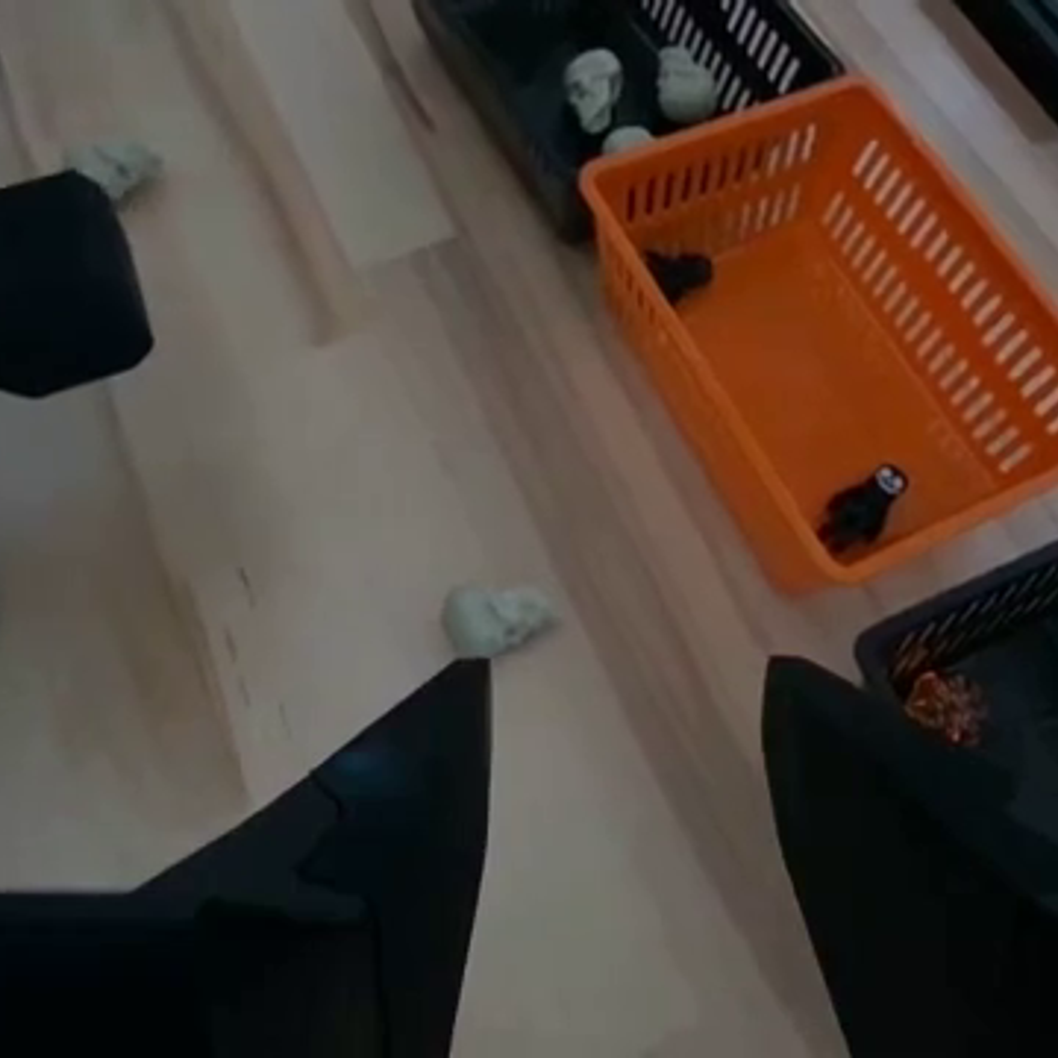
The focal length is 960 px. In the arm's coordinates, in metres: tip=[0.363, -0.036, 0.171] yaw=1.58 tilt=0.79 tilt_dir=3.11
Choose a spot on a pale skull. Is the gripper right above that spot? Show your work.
Pale skull: pixel (592, 77)
Going straight down, the gripper lands at: (540, 866)
Gap right in the picture: about 0.018 m
Gap up in the picture: about 0.284 m
Picture right, in the arm's axes = (cos(yaw), sin(yaw)) = (cos(1.58), sin(1.58)) = (-0.009, 1.000)
Picture up, in the arm's axes = (-sin(yaw), cos(yaw)) = (-1.000, -0.009)
Move = gap right * picture right + gap up * picture up = 0.018 * (-0.009, 1.000) + 0.284 * (-1.000, -0.009) = (-0.284, 0.015) m
Target = tip + move = (0.363, -0.036) + (-0.284, 0.015) = (0.079, -0.021) m
Length of the move = sqrt((-0.284)^2 + 0.015^2) = 0.284 m
Lined up (within 0.02 m)? 0.284 >= 0.02, so no
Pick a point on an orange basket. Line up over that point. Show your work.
Orange basket: pixel (871, 348)
Going straight down, the gripper lands at: (540, 866)
Gap right in the picture: about 0.120 m
Gap up in the picture: about 0.179 m
Picture right, in the arm's axes = (cos(yaw), sin(yaw)) = (cos(1.58), sin(1.58)) = (-0.009, 1.000)
Picture up, in the arm's axes = (-sin(yaw), cos(yaw)) = (-1.000, -0.009)
Move = gap right * picture right + gap up * picture up = 0.120 * (-0.009, 1.000) + 0.179 * (-1.000, -0.009) = (-0.180, 0.118) m
Target = tip + move = (0.363, -0.036) + (-0.180, 0.118) = (0.183, 0.082) m
Length of the move = sqrt((-0.180)^2 + 0.118^2) = 0.215 m
Lined up already (within 0.02 m)? 0.215 >= 0.02, so no
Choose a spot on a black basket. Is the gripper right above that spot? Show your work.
Black basket: pixel (768, 48)
Going straight down, the gripper lands at: (540, 866)
Gap right in the picture: about 0.081 m
Gap up in the picture: about 0.280 m
Picture right, in the arm's axes = (cos(yaw), sin(yaw)) = (cos(1.58), sin(1.58)) = (-0.009, 1.000)
Picture up, in the arm's axes = (-sin(yaw), cos(yaw)) = (-1.000, -0.009)
Move = gap right * picture right + gap up * picture up = 0.081 * (-0.009, 1.000) + 0.280 * (-1.000, -0.009) = (-0.281, 0.078) m
Target = tip + move = (0.363, -0.036) + (-0.281, 0.078) = (0.082, 0.042) m
Length of the move = sqrt((-0.281)^2 + 0.078^2) = 0.292 m
Lined up (within 0.02 m)? 0.292 >= 0.02, so no
